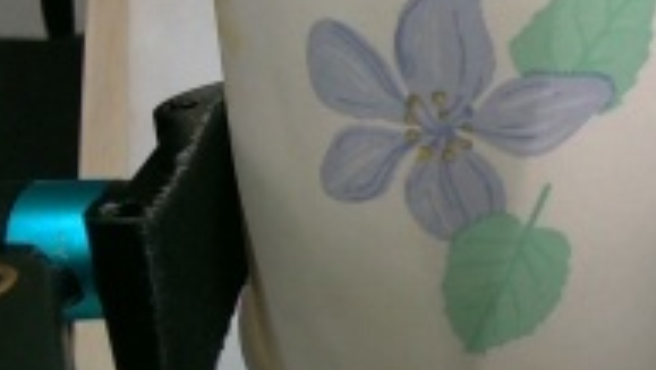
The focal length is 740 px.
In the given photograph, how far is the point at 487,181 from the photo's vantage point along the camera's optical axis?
74 mm

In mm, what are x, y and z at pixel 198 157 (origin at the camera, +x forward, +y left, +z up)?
(92, 15, 3)

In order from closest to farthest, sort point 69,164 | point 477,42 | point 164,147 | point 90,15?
point 477,42 < point 164,147 < point 90,15 < point 69,164

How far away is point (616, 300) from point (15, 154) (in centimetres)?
30.5

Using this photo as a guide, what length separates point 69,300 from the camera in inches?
3.37

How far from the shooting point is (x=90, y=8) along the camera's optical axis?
23.5 cm

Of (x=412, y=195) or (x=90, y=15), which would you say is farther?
(x=90, y=15)

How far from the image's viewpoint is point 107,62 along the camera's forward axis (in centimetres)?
22.3

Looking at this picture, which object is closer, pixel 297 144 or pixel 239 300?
pixel 297 144

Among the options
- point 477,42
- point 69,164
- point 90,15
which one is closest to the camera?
point 477,42

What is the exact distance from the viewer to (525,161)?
0.073m

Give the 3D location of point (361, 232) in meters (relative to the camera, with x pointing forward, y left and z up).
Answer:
(0.080, -0.004, -0.005)

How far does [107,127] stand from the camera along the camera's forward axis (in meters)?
0.210

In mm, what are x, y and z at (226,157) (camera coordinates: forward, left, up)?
(99, 13, 4)

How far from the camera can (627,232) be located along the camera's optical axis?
77 millimetres

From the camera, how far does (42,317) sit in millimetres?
69

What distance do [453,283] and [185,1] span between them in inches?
7.05

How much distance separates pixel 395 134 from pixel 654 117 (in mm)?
27

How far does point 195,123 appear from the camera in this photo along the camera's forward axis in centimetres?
9.6

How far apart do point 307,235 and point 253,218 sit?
0.011 metres

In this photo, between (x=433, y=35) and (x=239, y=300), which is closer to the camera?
(x=433, y=35)
